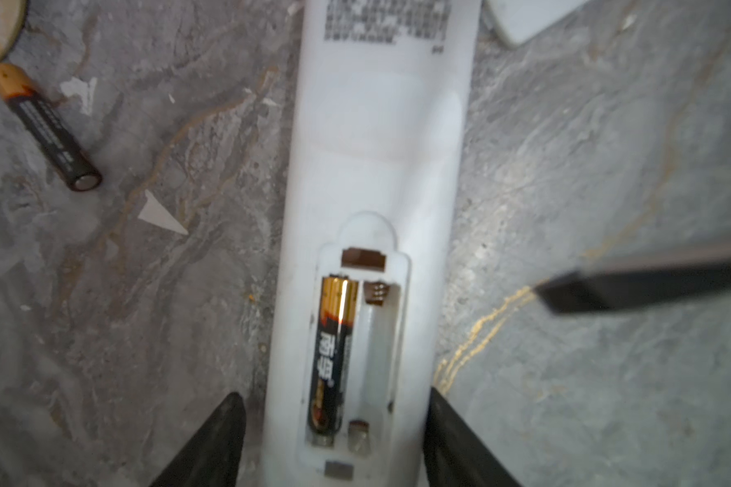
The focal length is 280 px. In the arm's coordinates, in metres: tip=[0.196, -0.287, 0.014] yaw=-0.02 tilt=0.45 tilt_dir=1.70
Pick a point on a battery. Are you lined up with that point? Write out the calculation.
Battery: pixel (339, 288)
Where the gripper would land: (327, 408)
Gap right in the picture ≈ 0.004 m
Gap up in the picture ≈ 0.040 m
Picture right, in the arm's axes = (cos(yaw), sin(yaw)) = (cos(-0.02), sin(-0.02)) = (1.000, -0.020)
Picture up, in the arm's axes = (-sin(yaw), cos(yaw)) = (0.020, 1.000)
Move = gap right × picture right + gap up × picture up = 0.004 × (1.000, -0.020) + 0.040 × (0.020, 1.000) = (0.005, 0.040) m
New position = tip + move = (0.196, -0.287) + (0.005, 0.040) = (0.201, -0.247) m
Length of the move = √(0.005² + 0.040²) = 0.040 m
Lined up (within 0.02 m)? 0.040 ≥ 0.02, so no
